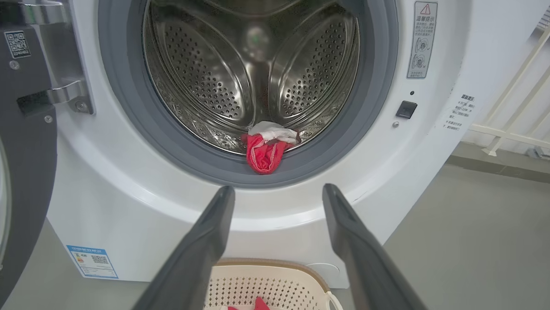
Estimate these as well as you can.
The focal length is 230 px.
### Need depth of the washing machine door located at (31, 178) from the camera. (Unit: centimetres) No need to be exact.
Looks like 22 cm.

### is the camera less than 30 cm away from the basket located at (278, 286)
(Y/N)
N

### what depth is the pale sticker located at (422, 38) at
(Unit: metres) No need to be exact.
Maybe 0.27 m.

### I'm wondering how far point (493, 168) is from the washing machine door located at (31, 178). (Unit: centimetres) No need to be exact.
Straight line: 205 cm.

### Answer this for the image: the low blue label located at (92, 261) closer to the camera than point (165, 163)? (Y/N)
N

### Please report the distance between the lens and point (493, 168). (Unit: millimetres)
I'd estimate 1402 mm.

